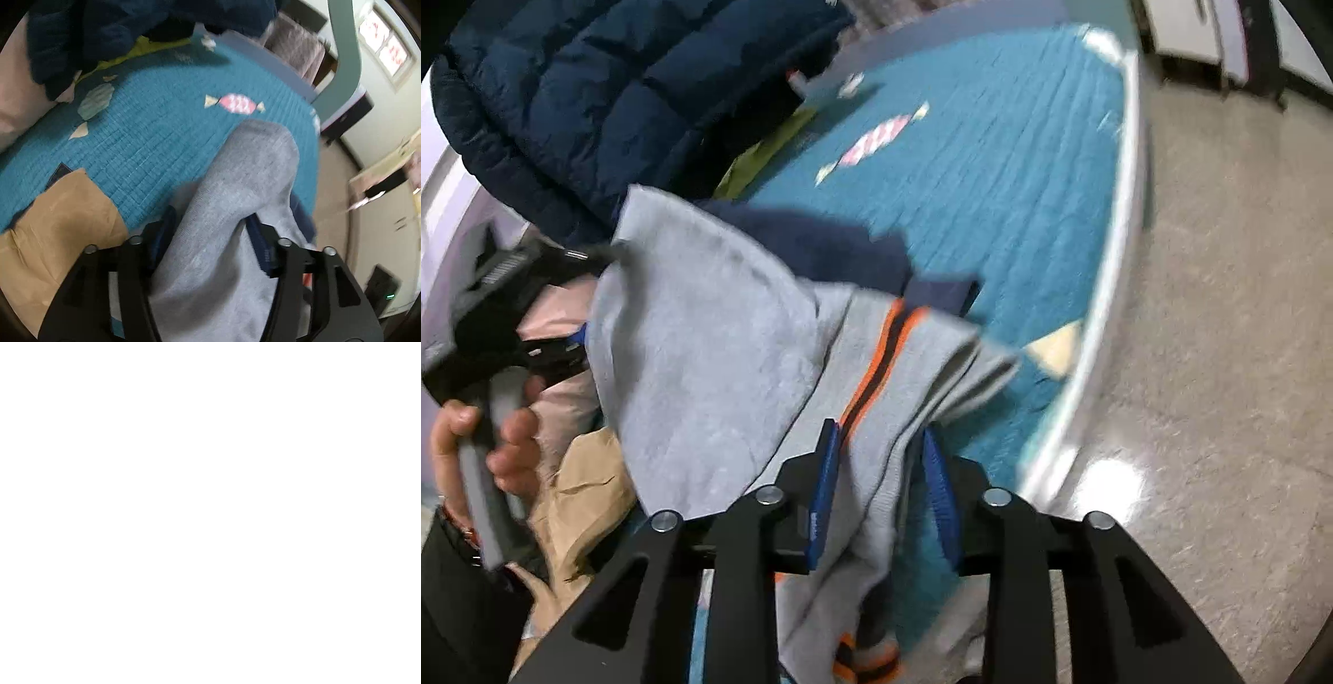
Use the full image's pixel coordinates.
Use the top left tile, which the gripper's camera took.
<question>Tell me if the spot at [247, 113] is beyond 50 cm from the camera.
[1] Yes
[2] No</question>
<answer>2</answer>
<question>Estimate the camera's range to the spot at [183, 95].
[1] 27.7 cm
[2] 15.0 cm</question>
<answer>1</answer>
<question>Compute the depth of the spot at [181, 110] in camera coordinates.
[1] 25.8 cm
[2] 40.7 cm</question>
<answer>1</answer>
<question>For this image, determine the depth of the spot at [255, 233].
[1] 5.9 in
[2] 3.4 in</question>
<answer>2</answer>
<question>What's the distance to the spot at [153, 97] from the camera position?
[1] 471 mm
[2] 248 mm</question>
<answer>2</answer>
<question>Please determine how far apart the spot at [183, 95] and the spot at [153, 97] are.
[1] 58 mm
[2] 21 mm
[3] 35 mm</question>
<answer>1</answer>
